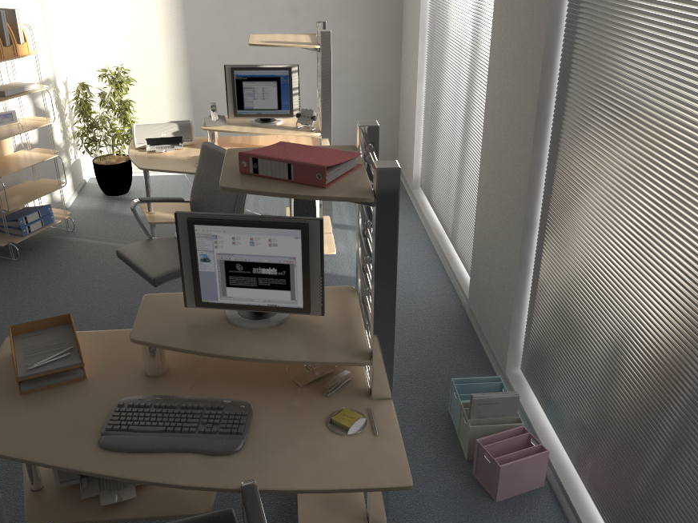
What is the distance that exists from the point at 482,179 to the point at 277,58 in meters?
3.10

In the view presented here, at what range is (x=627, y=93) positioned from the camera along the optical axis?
2470 millimetres

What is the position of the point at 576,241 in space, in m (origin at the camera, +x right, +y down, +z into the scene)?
(0.94, -0.08, 2.95)

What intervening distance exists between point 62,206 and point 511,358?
409cm

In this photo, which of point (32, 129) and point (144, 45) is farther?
point (144, 45)

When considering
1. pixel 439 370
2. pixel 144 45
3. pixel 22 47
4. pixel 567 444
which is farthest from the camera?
pixel 144 45

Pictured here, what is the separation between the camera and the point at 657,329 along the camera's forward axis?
7.70 ft

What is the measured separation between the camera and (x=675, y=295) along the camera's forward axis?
2226 millimetres

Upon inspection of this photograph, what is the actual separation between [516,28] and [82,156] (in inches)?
182

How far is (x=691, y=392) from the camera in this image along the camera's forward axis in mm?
2159

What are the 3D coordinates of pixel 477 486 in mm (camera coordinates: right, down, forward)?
(556, 976, 3091)

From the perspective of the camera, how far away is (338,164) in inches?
89.4

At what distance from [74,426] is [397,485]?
1067 mm

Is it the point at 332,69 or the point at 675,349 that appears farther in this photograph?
the point at 332,69

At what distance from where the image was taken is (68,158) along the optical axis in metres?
6.16

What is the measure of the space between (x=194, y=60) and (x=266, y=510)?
4.59 metres

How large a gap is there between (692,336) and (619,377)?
0.53 meters

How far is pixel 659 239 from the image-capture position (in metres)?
2.31

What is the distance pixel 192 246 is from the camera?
8.12ft

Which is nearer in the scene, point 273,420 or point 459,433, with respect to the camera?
point 273,420

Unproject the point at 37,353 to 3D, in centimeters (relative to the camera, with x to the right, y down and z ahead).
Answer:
(-113, 33, 256)

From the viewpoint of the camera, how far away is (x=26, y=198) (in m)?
5.15

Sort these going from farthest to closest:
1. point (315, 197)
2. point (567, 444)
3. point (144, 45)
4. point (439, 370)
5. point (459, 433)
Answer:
point (144, 45)
point (439, 370)
point (459, 433)
point (567, 444)
point (315, 197)
